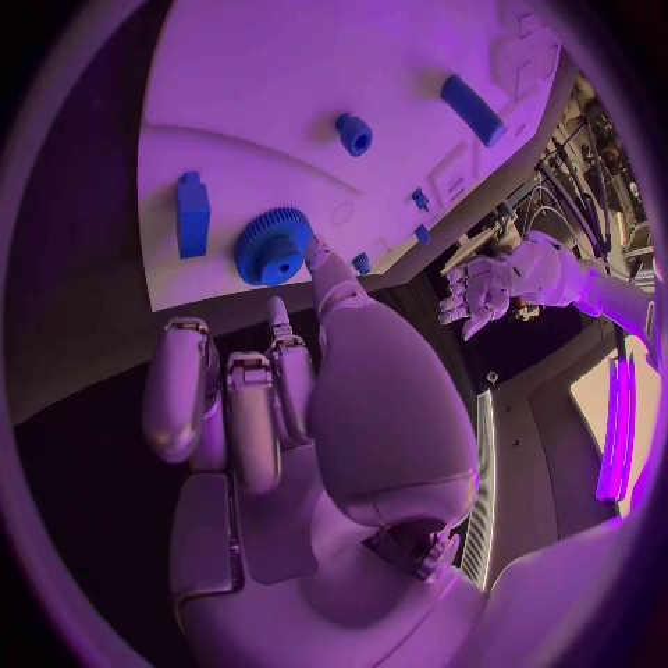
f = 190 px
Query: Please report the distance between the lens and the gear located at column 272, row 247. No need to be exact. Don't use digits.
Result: one hundred seventeen millimetres
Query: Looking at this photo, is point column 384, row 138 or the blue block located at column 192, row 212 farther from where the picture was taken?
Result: point column 384, row 138
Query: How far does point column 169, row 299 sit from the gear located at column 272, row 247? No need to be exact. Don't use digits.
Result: eighty-eight millimetres
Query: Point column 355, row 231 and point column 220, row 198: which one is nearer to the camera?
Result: point column 220, row 198
